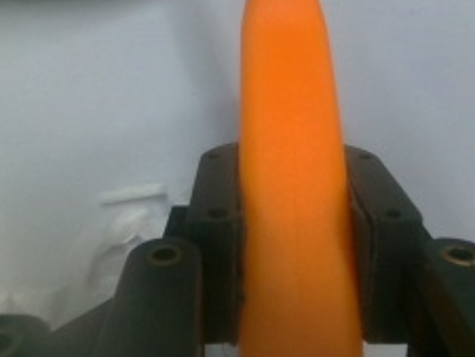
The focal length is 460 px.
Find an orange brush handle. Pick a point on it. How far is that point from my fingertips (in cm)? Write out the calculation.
Where the fingertips would meet: pixel (282, 182), depth: about 11.2 cm
Orange brush handle: pixel (300, 330), depth: about 7.7 cm
Forward = object depth - fingertip depth = 7.7 - 11.2 = -3.5 cm
Right of the fingertips: about 0.0 cm
Down from the fingertips: about 2.3 cm
Straight-line distance = sqrt(forward^2 + right^2 + down^2) = sqrt((-3.5)^2 + 0.0^2 + 2.3^2) = 4.2 cm
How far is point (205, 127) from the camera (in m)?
0.179
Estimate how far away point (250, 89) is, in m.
0.105
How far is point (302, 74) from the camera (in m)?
0.101
